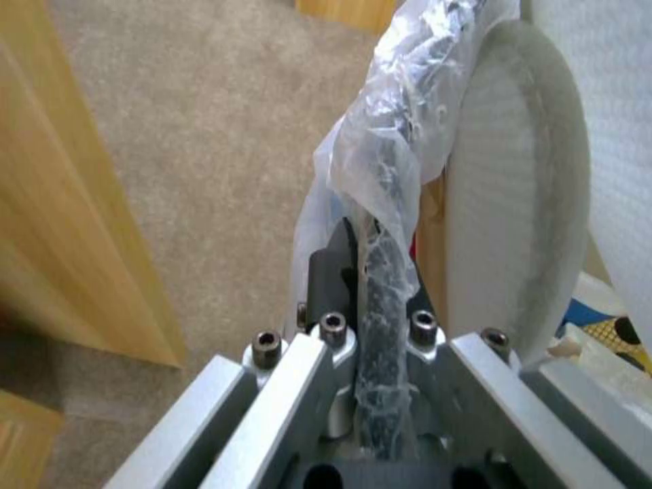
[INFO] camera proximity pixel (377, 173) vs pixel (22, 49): pixel (377, 173)
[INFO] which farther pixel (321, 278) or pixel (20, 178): pixel (20, 178)
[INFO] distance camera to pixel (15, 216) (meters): 0.221
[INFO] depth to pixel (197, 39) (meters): 0.733
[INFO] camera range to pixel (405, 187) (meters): 0.114
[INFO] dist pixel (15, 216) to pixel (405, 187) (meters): 0.256
